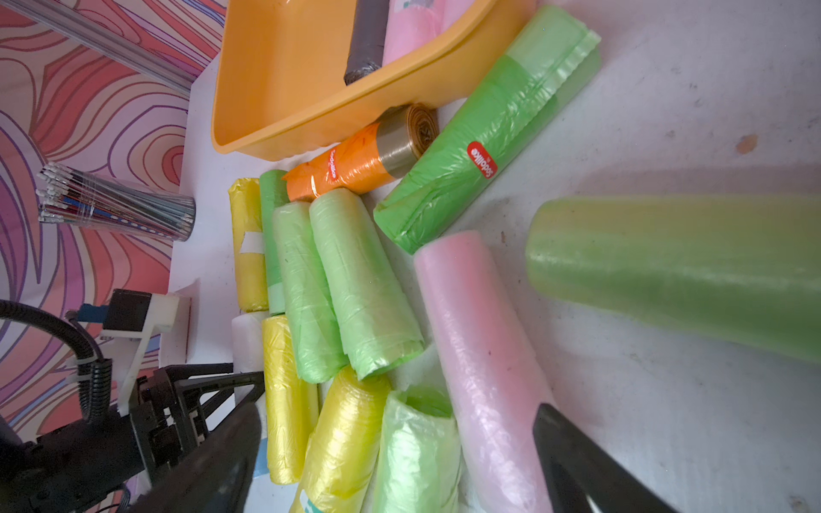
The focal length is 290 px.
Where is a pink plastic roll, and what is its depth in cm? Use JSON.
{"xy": [494, 376], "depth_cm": 14.3}
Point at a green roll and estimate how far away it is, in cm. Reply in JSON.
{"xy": [548, 65], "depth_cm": 14.7}
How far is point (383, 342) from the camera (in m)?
0.188
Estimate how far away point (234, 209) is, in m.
0.340
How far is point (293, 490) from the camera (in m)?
0.294
